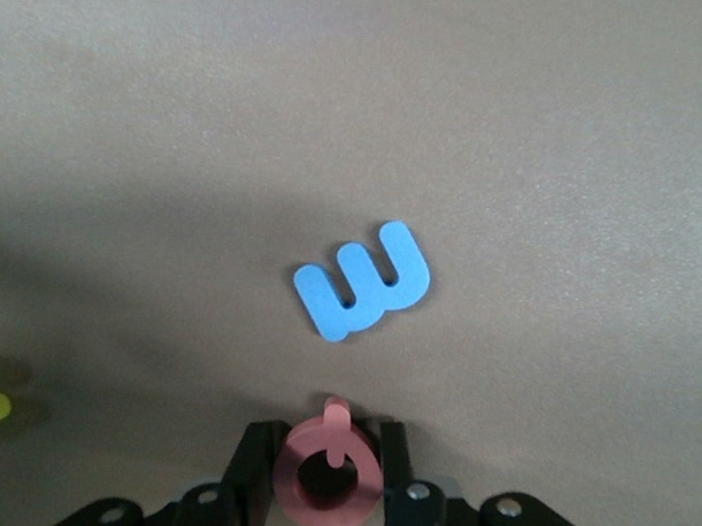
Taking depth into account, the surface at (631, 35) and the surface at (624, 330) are 8.8 cm apart.
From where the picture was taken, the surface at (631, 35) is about 15.0 cm away.
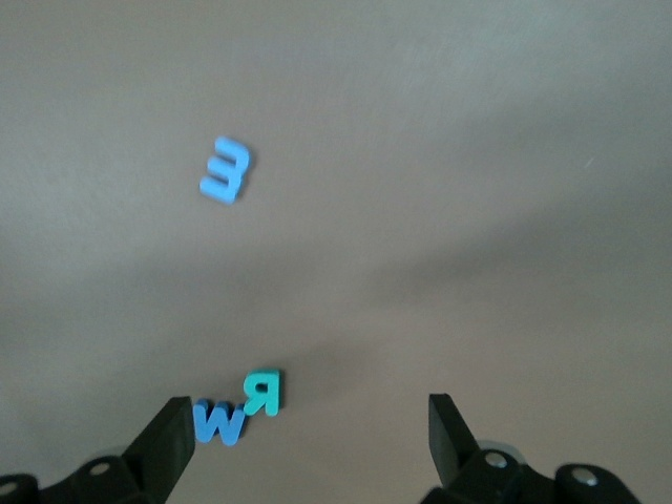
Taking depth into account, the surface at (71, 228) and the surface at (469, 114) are 27.7 cm apart.
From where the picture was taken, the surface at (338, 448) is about 31.6 cm away.
